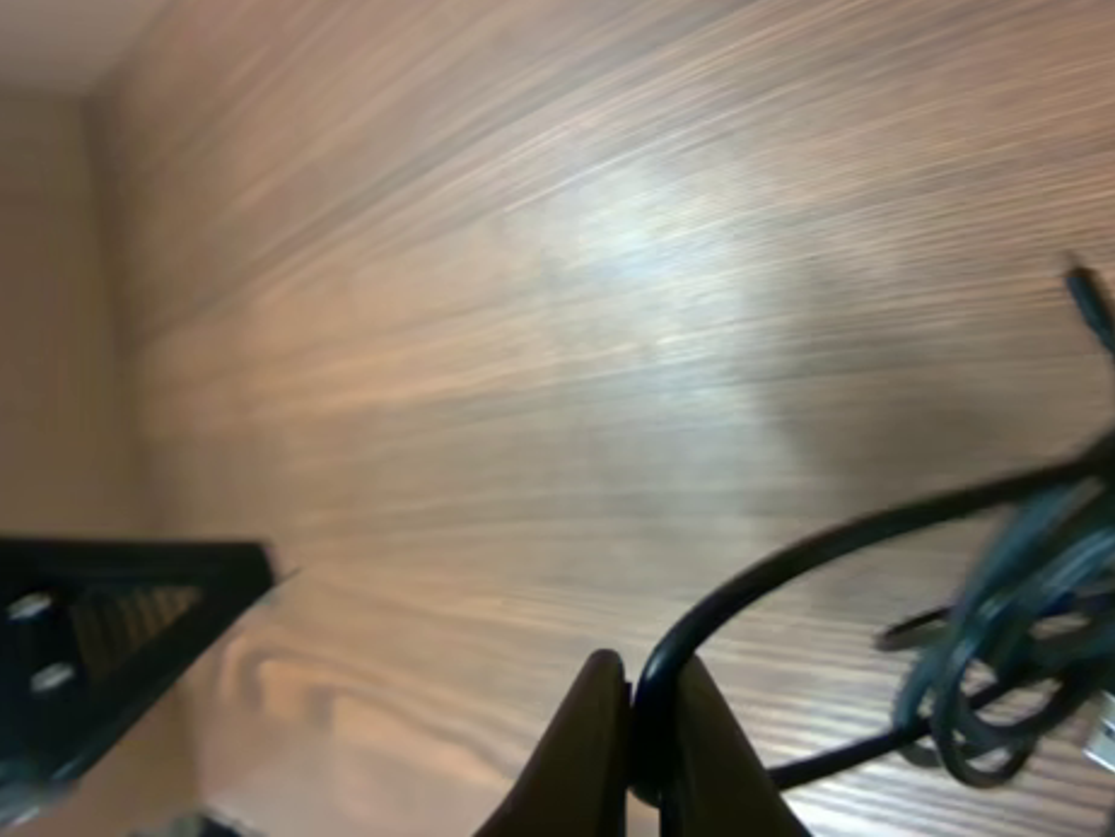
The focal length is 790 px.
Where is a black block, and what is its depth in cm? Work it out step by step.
Pixel: (66, 657)
Endpoints: (79, 541), (79, 777)
Size in pixels = 777 − 541 = 236 px
Actual size ≈ 6.3 cm
Distance from the camera = focal length × actual size / size in pixels = 790 × 6.3 / 236 = 21.1 cm
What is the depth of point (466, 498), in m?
0.509
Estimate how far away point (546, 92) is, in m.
0.428
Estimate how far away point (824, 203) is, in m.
0.338
